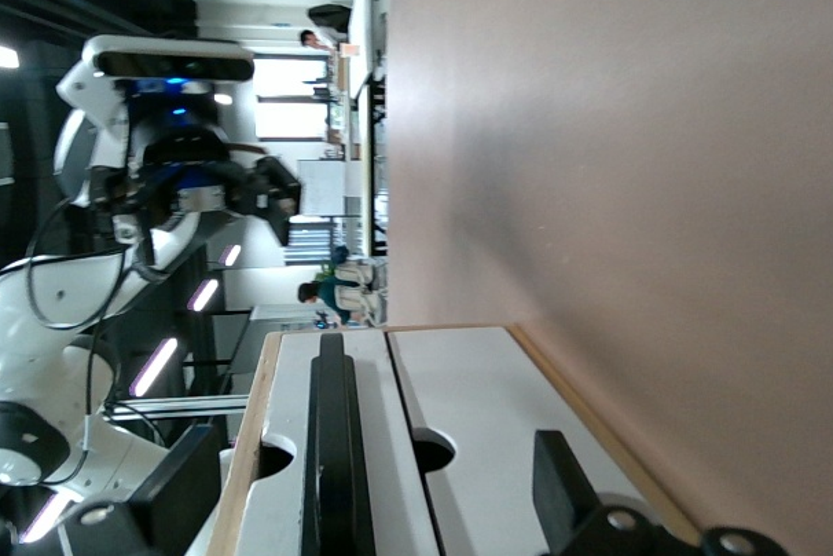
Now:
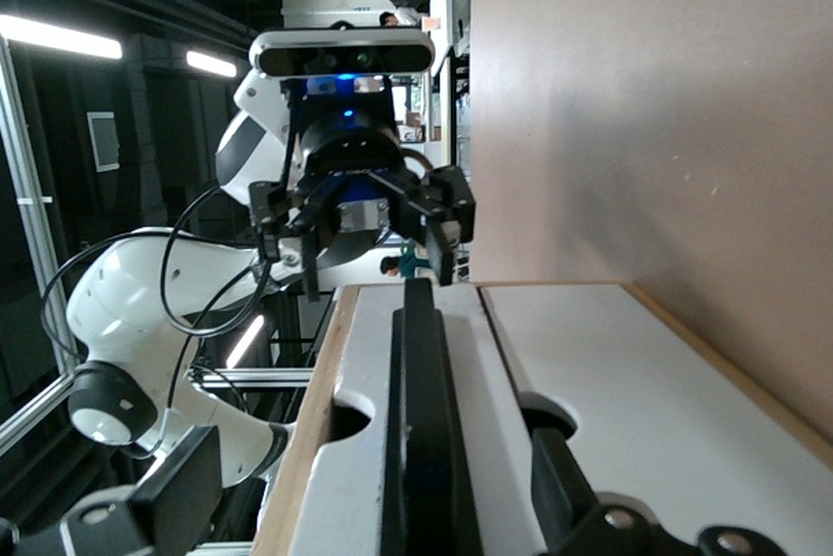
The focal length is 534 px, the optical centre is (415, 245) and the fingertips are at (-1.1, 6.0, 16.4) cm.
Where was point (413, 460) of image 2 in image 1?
[325, 490]
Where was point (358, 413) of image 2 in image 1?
[282, 452]
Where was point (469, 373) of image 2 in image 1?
[373, 413]
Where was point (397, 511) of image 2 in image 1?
[313, 530]
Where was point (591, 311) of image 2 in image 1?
[478, 353]
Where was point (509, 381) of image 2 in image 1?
[405, 419]
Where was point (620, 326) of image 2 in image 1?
[500, 366]
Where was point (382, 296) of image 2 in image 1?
[302, 344]
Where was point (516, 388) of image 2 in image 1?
[410, 425]
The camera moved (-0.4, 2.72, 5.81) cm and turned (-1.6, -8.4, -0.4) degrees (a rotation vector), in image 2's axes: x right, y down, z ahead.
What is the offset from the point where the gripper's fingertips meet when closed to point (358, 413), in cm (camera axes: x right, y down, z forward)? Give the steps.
Same point in image 1: (282, 452)
Lens distortion: small
Corrected for the turn = (282, 452) rotated by (1.6, 8.4, 0.4) degrees = (362, 429)
Disparity in y = 429 - 413 = 16 px
Pixels from centre = 429 - 245 = 184 px
Depth = (focal length * move down - pixels from centre * move ahead) / disparity = (534 * 2.72 - 184 * 5.81) / 16 = (1452.48 - 1069.04) / 16 = 383.44 / 16 = 24.0 cm
Right of the camera = (x - centre x) * depth / focal length = (358 - 415) * 24.0 / 534 = -2.6 cm
Down from the camera = (y - centre y) * depth / focal length = (413 - 245) * 24.0 / 534 = 7.6 cm
Offset = (right, down, depth) - fingertips = (-2.6, 7.6, 24.0) - (-1.1, 6.0, 16.4) = (-1.5, 1.6, 7.6) cm
Would closing now pinch that exact spot? no
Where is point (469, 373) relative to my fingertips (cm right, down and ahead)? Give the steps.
Same point in image 1: (373, 413)
Lens distortion: small
Corrected for the turn = (373, 413) rotated by (1.6, 8.4, 0.4) degrees = (450, 397)
Disparity in y = 397 - 373 = 24 px
Pixels from centre = 397 - 245 = 152 px
Depth = (focal length * move down - pixels from centre * move ahead) / disparity = (534 * 2.72 - 152 * 5.81) / 24 = (1452.48 - 883.12) / 24 = 569.36 / 24 = 23.7 cm
Right of the camera = (x - centre x) * depth / focal length = (469 - 415) * 23.7 / 534 = 2.4 cm
Down from the camera = (y - centre y) * depth / focal length = (373 - 245) * 23.7 / 534 = 5.7 cm
Offset = (right, down, depth) - fingertips = (2.4, 5.7, 23.7) - (-1.1, 6.0, 16.4) = (3.5, -0.3, 7.3) cm
Would closing now pinch that exact spot? no
